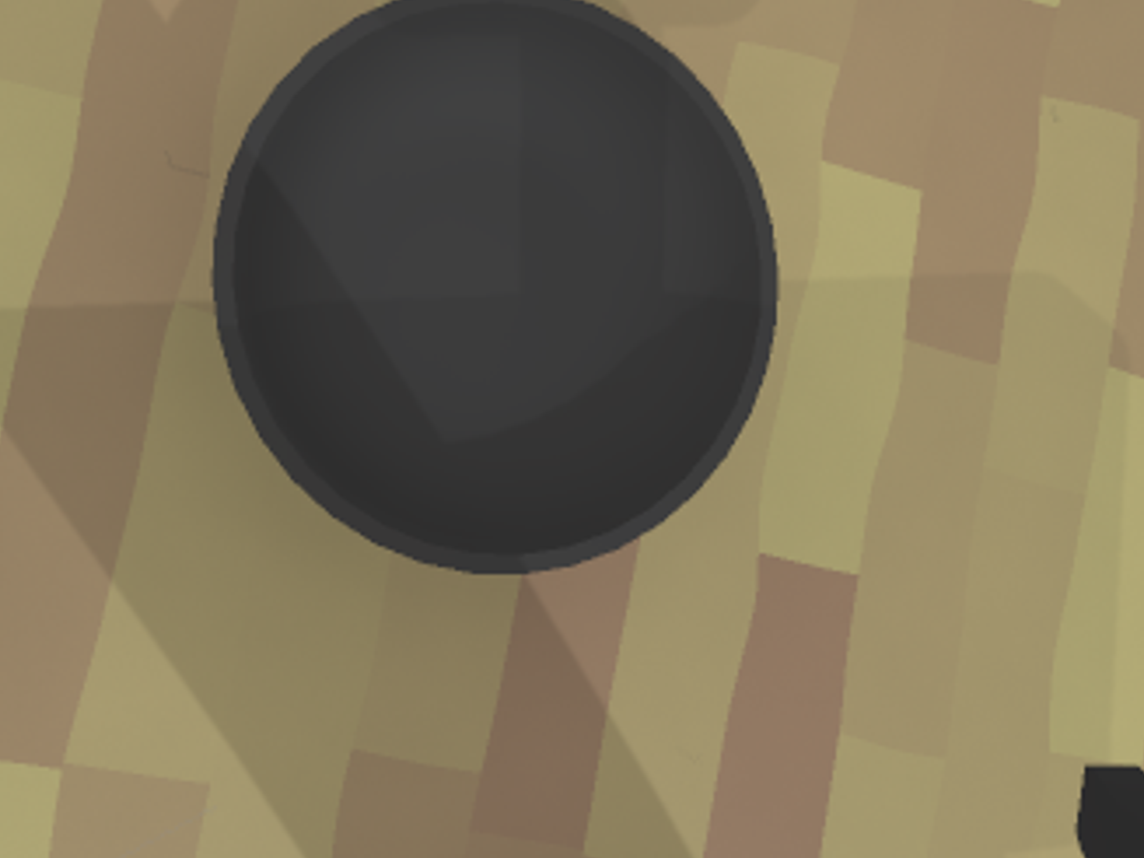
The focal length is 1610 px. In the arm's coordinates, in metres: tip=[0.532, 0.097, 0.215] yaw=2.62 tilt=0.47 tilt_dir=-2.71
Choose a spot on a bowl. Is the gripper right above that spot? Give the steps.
Bowl: pixel (495, 278)
Going straight down, the gripper lands at: (239, 607)
Gap right in the picture ≈ 0.040 m
Gap up in the picture ≈ 0.053 m
Picture right, in the arm's axes = (cos(yaw), sin(yaw)) = (cos(2.62), sin(2.62)) = (-0.867, 0.498)
Picture up, in the arm's axes = (-sin(yaw), cos(yaw)) = (-0.498, -0.867)
Move = gap right × picture right + gap up × picture up = 0.040 × (-0.867, 0.498) + 0.053 × (-0.498, -0.867) = (-0.061, -0.026) m
New position = tip + move = (0.532, 0.097) + (-0.061, -0.026) = (0.471, 0.071) m
Length of the move = √((-0.061)² + (-0.026)²) = 0.066 m
Lined up (within 0.02 m)? 0.066 ≥ 0.02, so no
